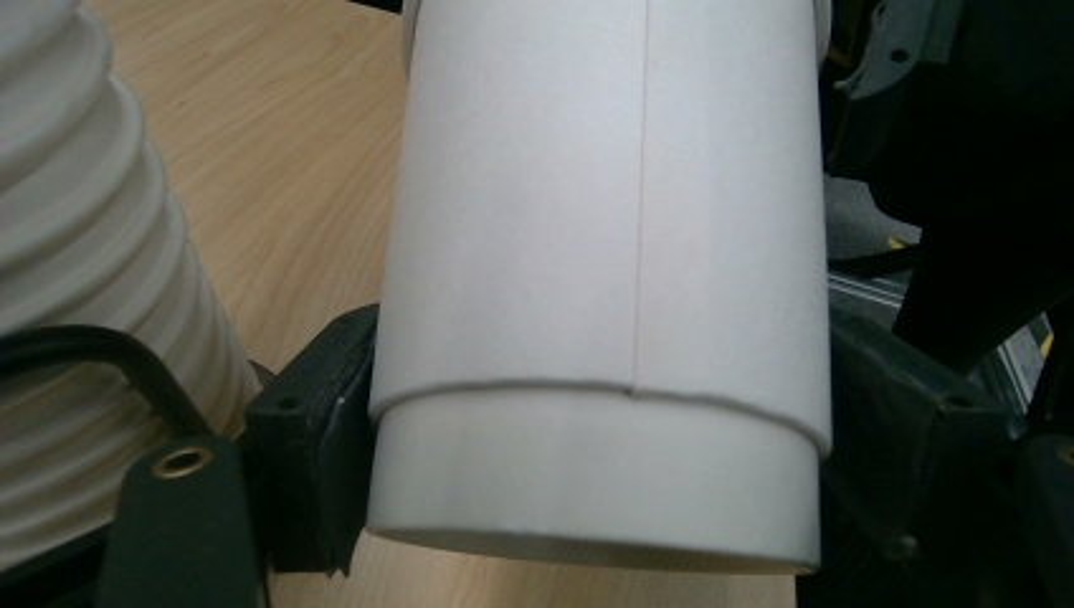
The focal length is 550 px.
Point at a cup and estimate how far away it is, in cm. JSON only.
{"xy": [596, 254], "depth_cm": 6.4}
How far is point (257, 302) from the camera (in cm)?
25.5
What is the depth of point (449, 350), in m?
0.065
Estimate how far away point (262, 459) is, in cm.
6.7
